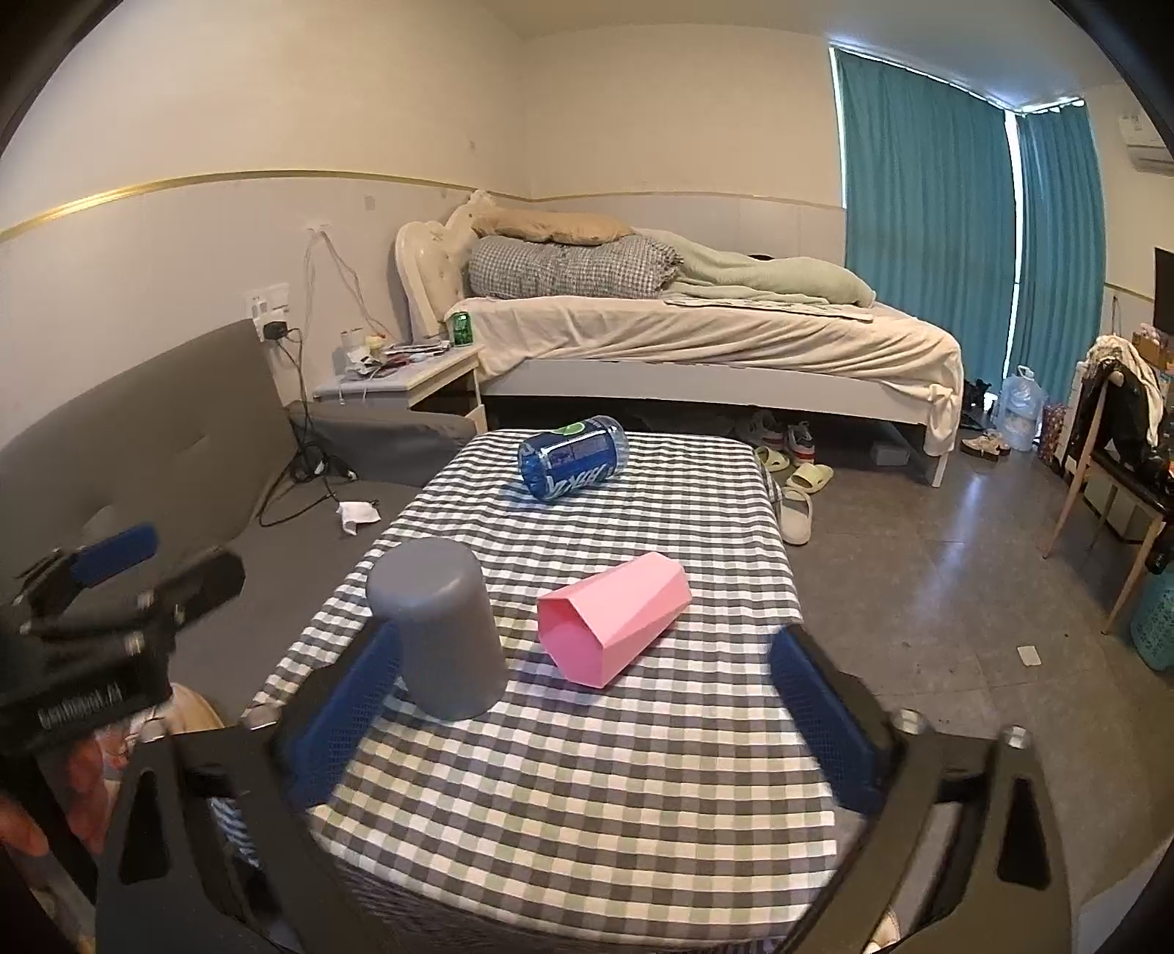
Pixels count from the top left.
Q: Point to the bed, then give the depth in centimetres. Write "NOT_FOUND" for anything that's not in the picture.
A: x=698, y=346, 141.4 cm
